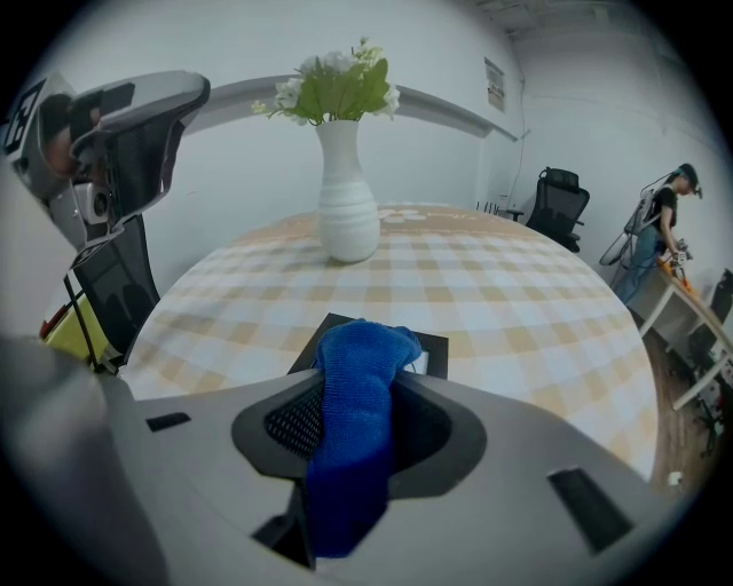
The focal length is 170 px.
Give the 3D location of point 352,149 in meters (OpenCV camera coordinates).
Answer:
(-0.017, -0.186, 0.194)

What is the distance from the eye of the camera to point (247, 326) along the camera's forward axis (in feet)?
0.564

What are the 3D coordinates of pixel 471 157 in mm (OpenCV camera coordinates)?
(1134, -1397, 1402)

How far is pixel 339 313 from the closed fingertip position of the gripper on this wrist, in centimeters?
8.4

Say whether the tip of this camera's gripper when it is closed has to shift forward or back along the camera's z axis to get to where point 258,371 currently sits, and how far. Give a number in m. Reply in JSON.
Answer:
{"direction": "forward", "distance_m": 0.022}

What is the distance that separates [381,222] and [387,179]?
3.454 ft

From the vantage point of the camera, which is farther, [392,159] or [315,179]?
[392,159]

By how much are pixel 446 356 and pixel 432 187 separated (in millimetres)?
1740

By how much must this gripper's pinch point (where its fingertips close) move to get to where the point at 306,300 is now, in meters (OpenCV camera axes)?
(-0.066, -0.037, 0.099)

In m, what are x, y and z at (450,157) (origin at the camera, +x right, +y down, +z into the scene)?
(0.826, -1.263, 1.325)

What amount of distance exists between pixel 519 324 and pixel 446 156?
6.000 ft

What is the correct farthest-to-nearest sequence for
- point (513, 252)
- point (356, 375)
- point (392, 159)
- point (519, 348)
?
point (392, 159) > point (513, 252) > point (519, 348) > point (356, 375)

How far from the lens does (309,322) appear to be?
0.573ft

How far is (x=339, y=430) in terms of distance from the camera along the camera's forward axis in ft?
0.248

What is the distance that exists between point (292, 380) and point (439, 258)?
0.266 metres

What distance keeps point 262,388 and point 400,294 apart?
166 mm

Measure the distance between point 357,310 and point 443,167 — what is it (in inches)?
71.66

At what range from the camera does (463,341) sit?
0.141 m

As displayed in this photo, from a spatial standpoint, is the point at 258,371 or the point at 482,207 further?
the point at 482,207

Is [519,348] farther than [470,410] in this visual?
Yes

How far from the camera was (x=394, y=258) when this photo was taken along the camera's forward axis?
27.8cm

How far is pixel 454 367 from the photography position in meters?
0.122

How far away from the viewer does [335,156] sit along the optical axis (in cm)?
19.4

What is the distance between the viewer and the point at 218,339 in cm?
15.7

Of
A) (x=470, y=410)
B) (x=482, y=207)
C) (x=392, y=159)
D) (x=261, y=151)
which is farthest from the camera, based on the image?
(x=482, y=207)

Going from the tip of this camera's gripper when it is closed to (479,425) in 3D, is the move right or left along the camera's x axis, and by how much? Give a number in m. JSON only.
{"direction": "right", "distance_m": 0.047}

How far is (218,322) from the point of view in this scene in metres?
0.179
